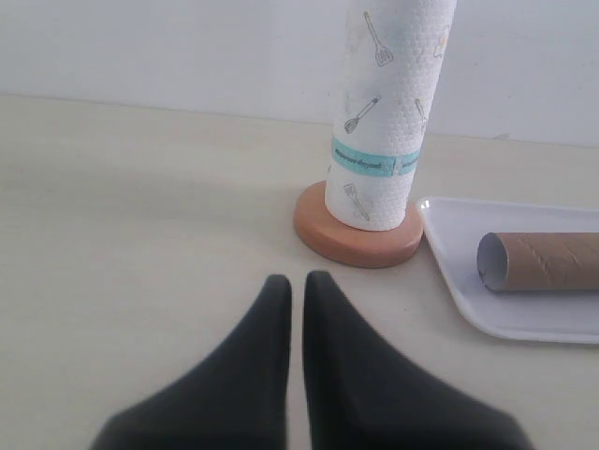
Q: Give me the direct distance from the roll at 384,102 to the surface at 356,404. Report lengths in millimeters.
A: 303mm
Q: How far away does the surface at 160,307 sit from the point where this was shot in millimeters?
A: 343mm
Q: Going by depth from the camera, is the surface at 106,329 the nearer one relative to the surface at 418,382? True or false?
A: False
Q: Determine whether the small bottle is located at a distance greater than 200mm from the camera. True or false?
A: No small bottle visible
